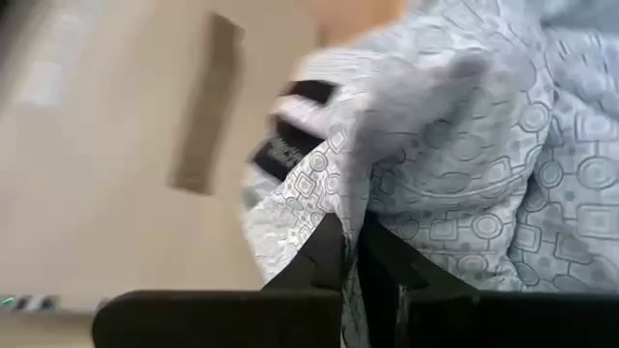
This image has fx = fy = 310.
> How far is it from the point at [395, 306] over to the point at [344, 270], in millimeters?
17 millimeters
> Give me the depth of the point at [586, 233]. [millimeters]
99 millimeters
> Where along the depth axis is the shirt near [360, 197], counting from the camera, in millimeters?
94 millimeters
